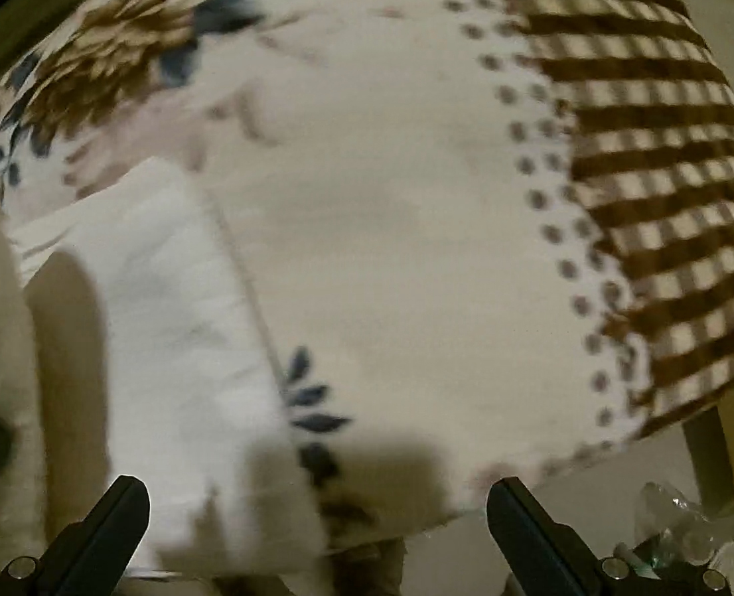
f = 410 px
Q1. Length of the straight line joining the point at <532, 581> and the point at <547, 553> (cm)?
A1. 1.0 cm

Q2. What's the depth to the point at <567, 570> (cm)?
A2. 5.9 cm

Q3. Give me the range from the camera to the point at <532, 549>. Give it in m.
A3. 0.072 m

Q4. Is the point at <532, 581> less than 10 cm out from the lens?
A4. yes

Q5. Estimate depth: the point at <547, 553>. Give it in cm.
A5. 6.6 cm

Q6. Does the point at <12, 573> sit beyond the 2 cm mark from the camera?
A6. yes

